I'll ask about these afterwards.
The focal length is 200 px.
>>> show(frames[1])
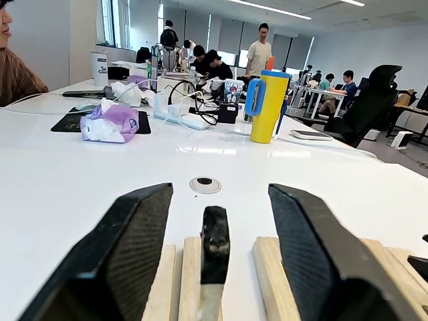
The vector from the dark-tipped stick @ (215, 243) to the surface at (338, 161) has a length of 62.3 cm.
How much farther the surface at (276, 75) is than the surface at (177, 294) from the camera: 39.1 cm.
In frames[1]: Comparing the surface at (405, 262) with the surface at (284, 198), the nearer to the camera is the surface at (284, 198).
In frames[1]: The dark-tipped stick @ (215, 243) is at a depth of 8.3 cm.
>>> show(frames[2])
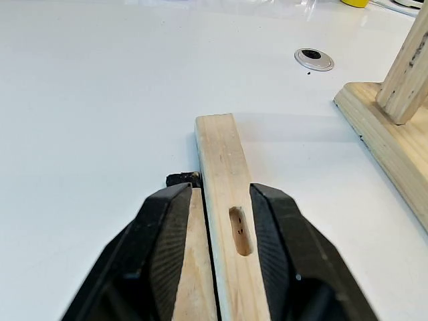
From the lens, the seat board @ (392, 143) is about 19.4 cm away.
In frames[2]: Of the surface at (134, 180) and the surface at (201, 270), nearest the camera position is the surface at (201, 270).
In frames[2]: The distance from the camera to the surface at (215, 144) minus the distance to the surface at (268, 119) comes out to -4.9 cm.
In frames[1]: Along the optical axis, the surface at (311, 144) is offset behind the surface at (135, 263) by 64.0 cm.
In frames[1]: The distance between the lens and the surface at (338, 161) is 59.4 cm.
